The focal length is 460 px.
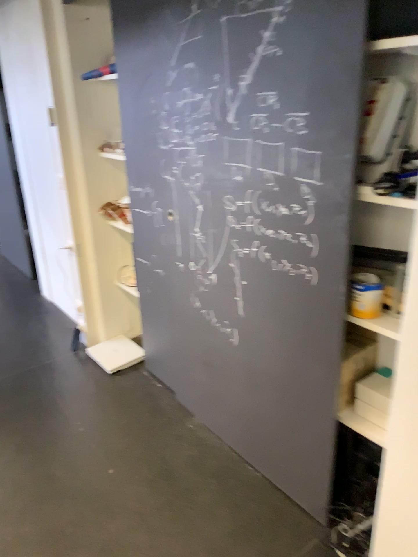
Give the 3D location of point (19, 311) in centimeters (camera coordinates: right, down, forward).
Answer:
(-148, 31, 363)

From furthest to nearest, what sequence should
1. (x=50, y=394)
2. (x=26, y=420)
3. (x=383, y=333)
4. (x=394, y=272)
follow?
(x=50, y=394), (x=26, y=420), (x=394, y=272), (x=383, y=333)

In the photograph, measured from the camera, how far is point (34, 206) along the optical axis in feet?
12.0

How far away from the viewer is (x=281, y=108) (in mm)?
1420

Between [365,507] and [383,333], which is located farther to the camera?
[365,507]

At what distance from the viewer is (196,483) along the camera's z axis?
1974mm

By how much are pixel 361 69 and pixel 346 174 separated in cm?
27

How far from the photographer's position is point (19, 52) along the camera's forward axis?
307cm

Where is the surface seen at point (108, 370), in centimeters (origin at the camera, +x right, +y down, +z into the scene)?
(-60, 59, 279)

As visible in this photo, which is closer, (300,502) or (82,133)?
(300,502)

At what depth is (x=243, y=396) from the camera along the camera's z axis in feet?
6.49

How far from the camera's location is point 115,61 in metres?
2.26

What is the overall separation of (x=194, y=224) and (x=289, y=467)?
106 centimetres

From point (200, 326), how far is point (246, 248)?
0.55 meters

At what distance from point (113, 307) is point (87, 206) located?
69 centimetres

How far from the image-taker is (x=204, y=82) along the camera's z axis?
168cm

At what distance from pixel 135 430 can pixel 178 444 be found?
0.80 ft

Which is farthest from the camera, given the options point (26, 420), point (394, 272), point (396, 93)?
point (26, 420)

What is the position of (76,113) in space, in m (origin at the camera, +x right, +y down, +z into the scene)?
(-0.74, -0.89, 2.58)

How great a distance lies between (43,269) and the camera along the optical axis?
3.80m

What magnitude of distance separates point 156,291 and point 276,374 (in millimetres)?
913

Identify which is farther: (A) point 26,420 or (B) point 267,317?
(A) point 26,420

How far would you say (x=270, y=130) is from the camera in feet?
4.85
